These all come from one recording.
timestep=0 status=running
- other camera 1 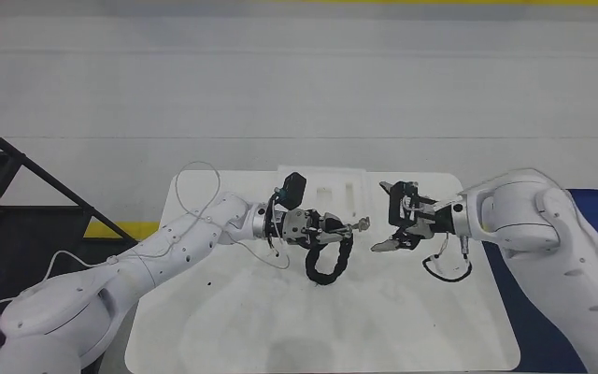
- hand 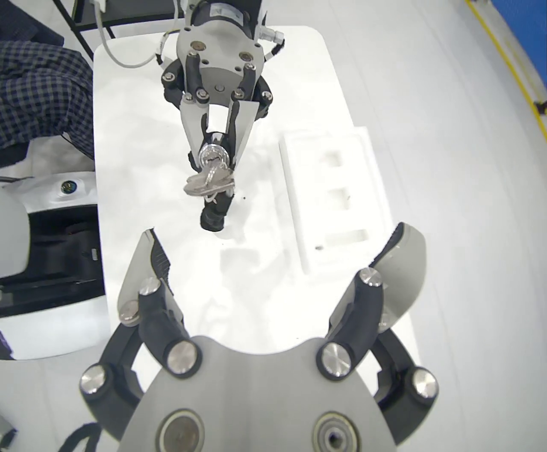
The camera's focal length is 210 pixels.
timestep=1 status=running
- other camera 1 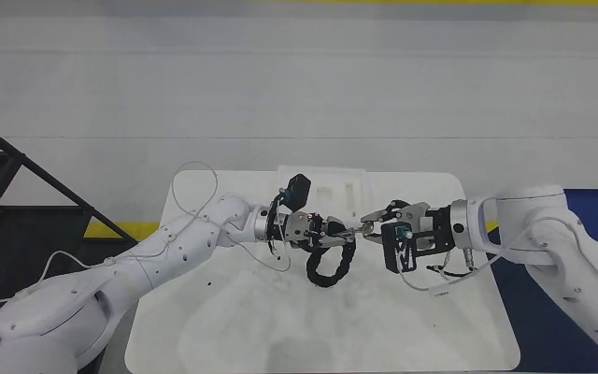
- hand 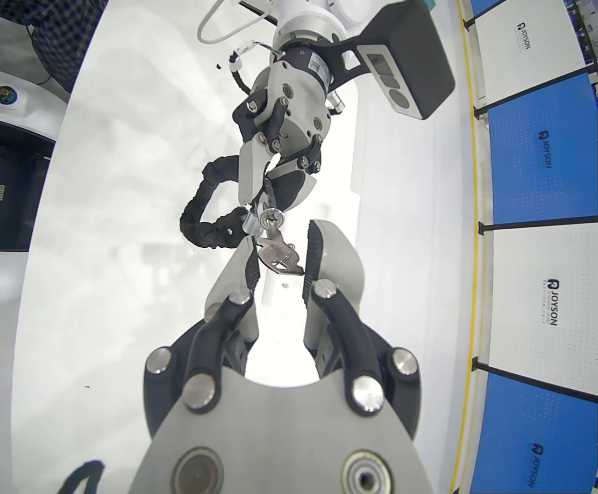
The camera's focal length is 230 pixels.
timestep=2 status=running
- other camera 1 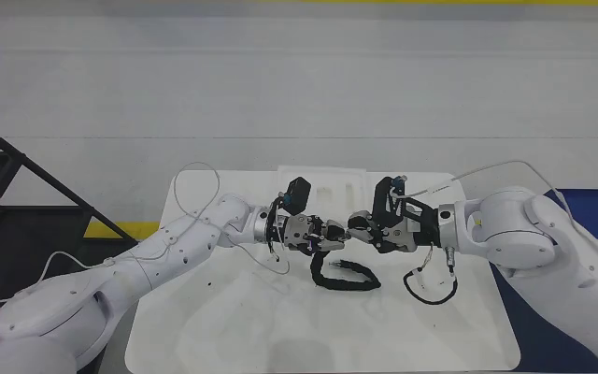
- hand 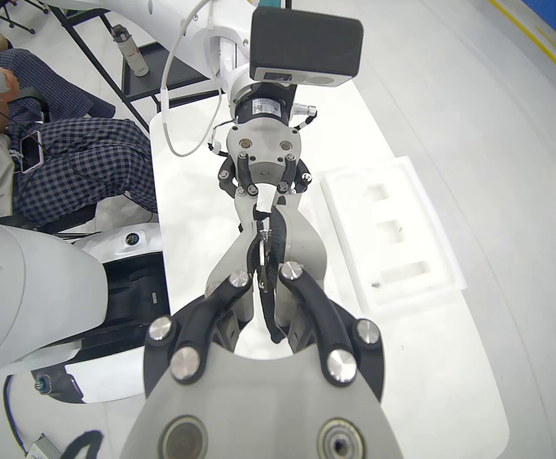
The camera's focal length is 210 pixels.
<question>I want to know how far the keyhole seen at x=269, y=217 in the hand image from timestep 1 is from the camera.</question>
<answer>It's roughly 162 mm from the lens.</answer>
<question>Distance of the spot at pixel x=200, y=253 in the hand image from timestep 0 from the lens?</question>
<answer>The depth is 411 mm.</answer>
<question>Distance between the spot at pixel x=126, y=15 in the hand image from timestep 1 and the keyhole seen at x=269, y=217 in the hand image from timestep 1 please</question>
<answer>Looks like 519 mm.</answer>
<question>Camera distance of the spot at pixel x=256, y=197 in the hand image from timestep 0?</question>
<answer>Depth: 447 mm.</answer>
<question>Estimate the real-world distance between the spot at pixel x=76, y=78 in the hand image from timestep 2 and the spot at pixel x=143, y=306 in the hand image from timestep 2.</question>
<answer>Close to 2001 mm.</answer>
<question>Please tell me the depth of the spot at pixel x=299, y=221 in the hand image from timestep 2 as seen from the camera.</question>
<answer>Roughly 108 mm.</answer>
